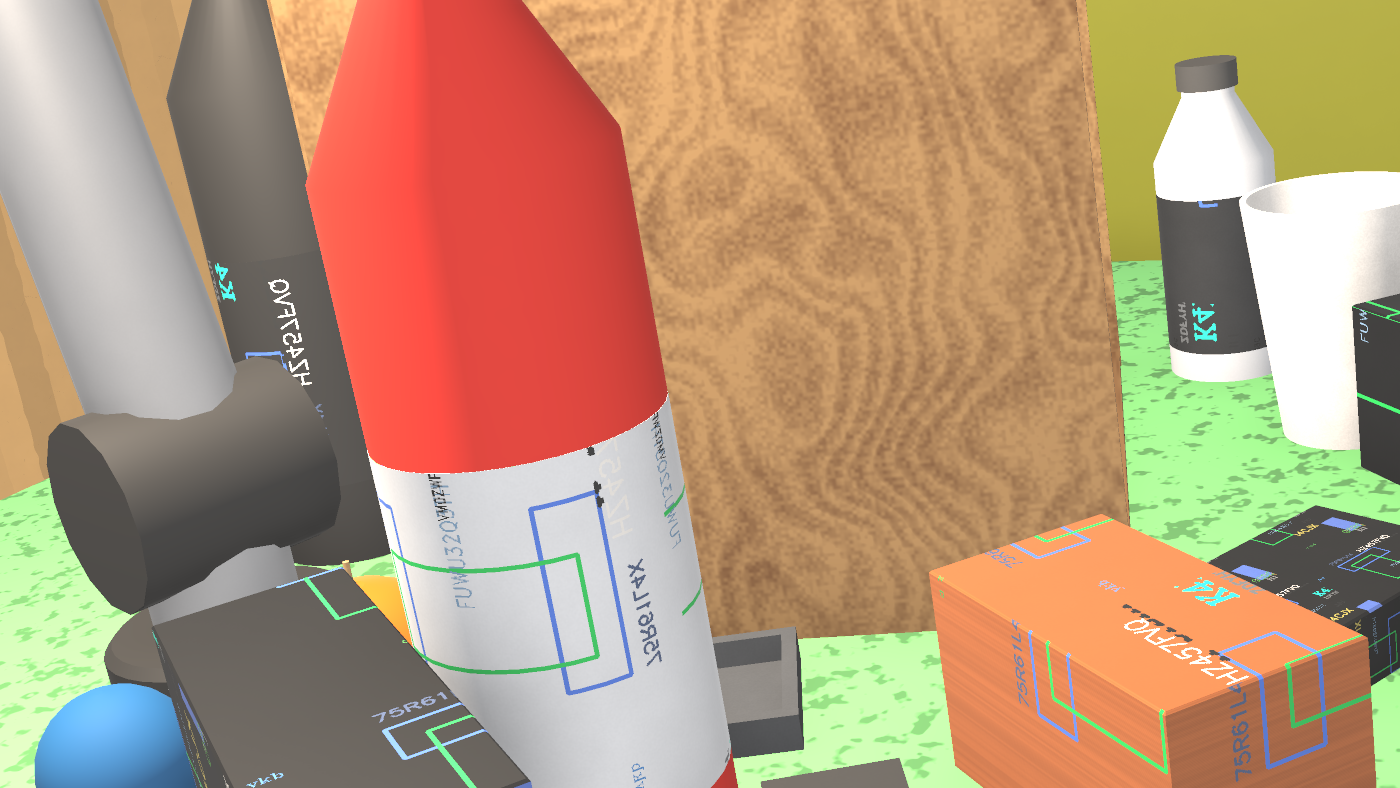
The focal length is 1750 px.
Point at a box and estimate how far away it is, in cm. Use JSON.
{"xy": [1143, 671], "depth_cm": 47.5}
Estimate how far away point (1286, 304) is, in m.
0.777
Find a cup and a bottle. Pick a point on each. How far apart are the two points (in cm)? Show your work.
Cup: pixel (1321, 290), depth: about 76.2 cm
Bottle: pixel (1210, 225), depth: about 87.9 cm
Offset across the image: about 4.2 cm
Depth offset = 87.9 - 76.2 = 11.7 cm
Straight-line distance = sqrt(offset across the image^2 + depth offset^2) = sqrt(4.2^2 + 11.7^2) = 12.4 cm
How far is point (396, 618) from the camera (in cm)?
64.4
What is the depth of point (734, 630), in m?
0.701
